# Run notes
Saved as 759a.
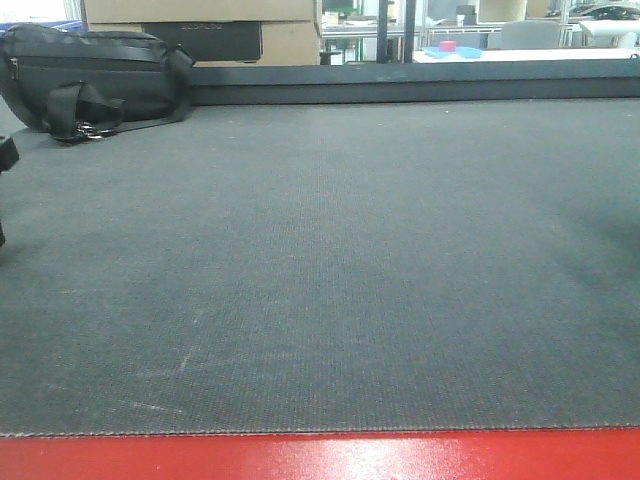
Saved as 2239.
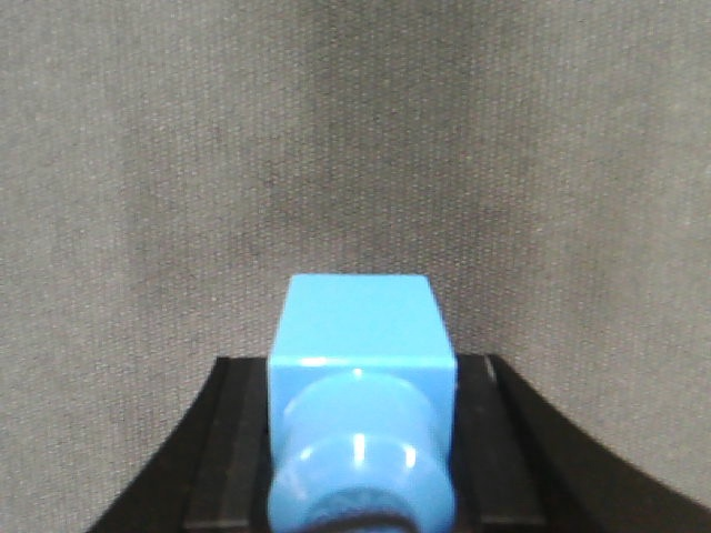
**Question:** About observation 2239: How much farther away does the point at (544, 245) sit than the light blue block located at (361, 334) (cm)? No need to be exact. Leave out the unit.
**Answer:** 9

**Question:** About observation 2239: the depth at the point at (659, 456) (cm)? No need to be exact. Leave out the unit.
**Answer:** 19

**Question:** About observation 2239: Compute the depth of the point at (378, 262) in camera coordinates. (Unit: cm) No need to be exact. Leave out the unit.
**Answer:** 18

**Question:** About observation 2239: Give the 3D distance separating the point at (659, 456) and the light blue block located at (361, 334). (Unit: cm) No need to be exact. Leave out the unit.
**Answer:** 15

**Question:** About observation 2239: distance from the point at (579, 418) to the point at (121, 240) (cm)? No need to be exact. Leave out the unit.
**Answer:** 17

